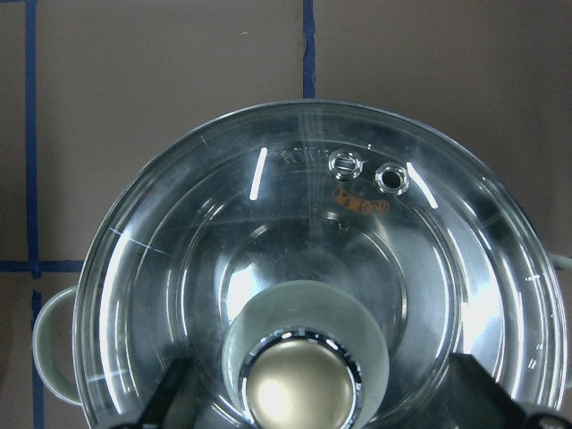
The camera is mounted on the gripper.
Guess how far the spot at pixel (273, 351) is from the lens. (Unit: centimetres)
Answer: 14.5 cm
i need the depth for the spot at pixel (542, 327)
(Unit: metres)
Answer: 0.200 m
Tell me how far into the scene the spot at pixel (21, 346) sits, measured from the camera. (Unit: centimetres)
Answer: 36.5 cm
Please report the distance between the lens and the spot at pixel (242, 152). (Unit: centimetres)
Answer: 22.7 cm
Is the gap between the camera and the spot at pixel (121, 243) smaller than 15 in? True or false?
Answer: True
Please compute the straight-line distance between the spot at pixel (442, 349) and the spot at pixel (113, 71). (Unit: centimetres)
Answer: 33.6 cm
